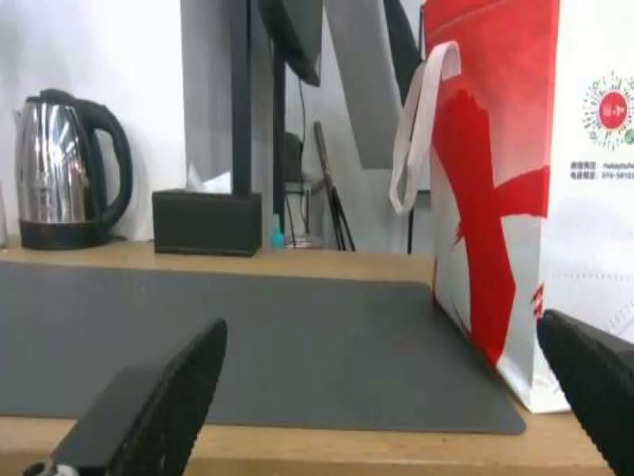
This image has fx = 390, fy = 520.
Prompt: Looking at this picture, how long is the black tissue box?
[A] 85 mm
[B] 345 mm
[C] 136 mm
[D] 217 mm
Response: [D] 217 mm

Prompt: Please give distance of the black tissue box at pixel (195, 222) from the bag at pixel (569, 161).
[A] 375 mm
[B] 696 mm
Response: [B] 696 mm

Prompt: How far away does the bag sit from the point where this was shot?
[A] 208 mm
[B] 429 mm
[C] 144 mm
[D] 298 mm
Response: [D] 298 mm

